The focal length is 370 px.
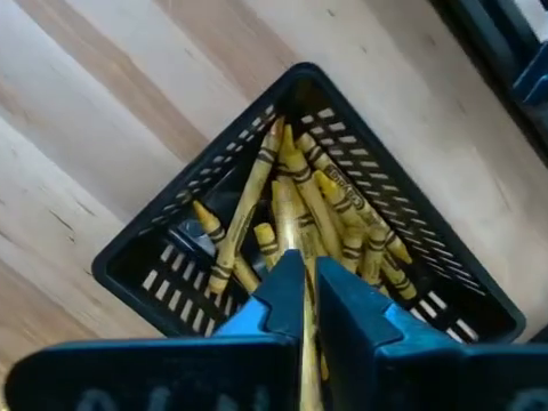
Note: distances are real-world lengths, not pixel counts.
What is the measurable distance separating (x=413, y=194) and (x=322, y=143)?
0.048 metres

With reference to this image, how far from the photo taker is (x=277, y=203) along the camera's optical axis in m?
0.174

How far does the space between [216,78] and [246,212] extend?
2.59 inches

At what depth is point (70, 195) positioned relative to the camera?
7.24 inches

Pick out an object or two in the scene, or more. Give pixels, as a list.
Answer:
- yellow crayon (307,299)

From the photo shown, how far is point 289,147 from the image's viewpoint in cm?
17.3

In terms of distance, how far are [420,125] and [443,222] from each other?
0.063m

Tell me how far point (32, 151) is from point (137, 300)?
0.310 ft

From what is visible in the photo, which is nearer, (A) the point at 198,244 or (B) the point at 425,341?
(B) the point at 425,341

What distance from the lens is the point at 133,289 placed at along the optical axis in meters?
0.144

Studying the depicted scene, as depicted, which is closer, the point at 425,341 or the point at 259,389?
the point at 259,389

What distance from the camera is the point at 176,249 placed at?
0.180m

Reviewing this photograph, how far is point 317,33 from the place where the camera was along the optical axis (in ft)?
0.577

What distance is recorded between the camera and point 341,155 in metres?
0.168

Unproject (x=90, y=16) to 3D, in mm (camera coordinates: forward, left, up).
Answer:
(166, 82, 84)

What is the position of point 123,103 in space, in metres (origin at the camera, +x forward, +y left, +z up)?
(0.176, 0.071, 0.048)

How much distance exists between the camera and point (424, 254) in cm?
18.9

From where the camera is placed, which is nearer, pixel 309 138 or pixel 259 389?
pixel 259 389
